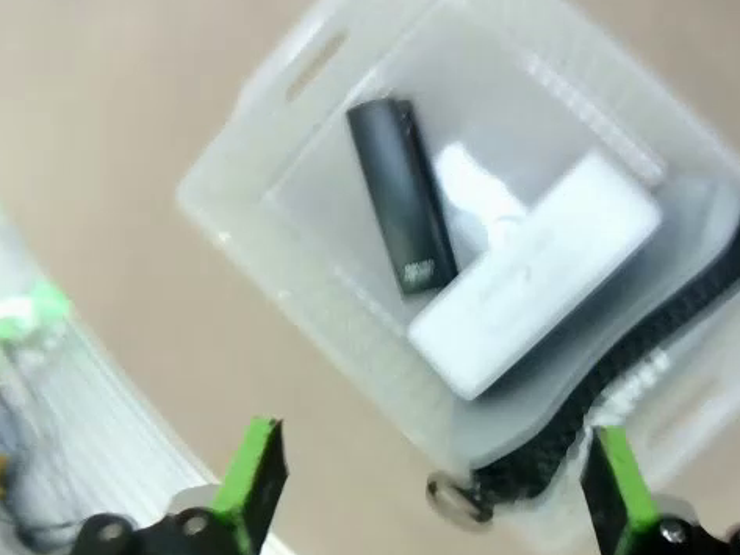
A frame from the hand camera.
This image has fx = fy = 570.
Guess how far the spot at pixel column 584, row 547 is from the lens.
a) 71.3 cm
b) 32.9 cm
c) 154.4 cm
Answer: b)
Tell me if the spot at pixel column 634, row 205 is farther away than the spot at pixel column 316, row 474.
a) No
b) Yes
Answer: a)
Determine whether the spot at pixel column 340, row 264 is positioned farther from the camera than the spot at pixel column 113, row 71.
a) Yes
b) No
Answer: b)
In three-dimensional space, how far apart are the spot at pixel column 634, row 205 and the spot at pixel column 584, row 547?
a) 15.7 cm
b) 23.7 cm
Answer: b)
